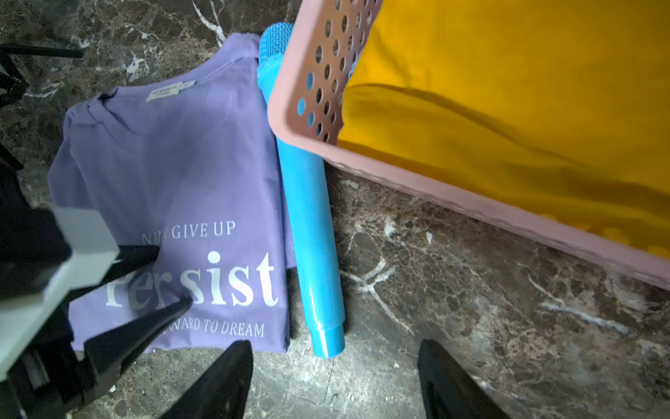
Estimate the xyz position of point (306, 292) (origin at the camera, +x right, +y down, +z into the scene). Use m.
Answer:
(-0.018, 0.053, 0.172)

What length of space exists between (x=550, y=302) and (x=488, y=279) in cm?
4.0

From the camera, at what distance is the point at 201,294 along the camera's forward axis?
8.47 inches

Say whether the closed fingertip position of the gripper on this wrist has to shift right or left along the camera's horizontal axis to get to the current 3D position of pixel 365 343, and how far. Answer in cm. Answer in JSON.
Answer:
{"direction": "right", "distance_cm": 2.7}

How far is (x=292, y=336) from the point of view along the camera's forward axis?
0.204m

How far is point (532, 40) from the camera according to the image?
0.139 metres

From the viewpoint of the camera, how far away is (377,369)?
185 millimetres

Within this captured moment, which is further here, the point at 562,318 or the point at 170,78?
the point at 170,78

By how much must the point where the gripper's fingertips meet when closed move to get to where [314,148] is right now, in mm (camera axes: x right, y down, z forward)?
(-9, -83, 27)

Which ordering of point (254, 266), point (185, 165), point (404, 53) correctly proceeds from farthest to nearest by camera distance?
point (185, 165), point (254, 266), point (404, 53)

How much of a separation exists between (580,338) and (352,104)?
0.683 ft

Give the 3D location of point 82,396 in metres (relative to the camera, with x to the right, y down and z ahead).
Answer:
(-0.156, 0.106, 0.147)

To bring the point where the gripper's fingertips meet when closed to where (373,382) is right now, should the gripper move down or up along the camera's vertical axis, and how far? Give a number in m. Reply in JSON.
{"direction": "down", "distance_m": 0.072}

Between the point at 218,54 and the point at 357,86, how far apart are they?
5.91 inches

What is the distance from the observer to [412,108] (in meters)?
0.150

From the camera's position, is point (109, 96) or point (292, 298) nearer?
point (292, 298)

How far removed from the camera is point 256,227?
0.671ft

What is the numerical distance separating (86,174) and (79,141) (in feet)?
0.118

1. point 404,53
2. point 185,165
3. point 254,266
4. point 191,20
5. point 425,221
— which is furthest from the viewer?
point 191,20

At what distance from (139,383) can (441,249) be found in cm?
31.8

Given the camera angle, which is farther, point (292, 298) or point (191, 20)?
point (191, 20)

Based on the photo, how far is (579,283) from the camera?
0.514 feet

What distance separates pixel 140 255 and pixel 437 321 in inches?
10.21

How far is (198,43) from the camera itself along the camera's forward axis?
0.244 metres

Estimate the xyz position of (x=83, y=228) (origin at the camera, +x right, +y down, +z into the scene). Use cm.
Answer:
(-12.8, 0.6, 12.1)

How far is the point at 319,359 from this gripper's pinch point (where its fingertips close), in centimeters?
12.0

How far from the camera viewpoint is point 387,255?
187mm
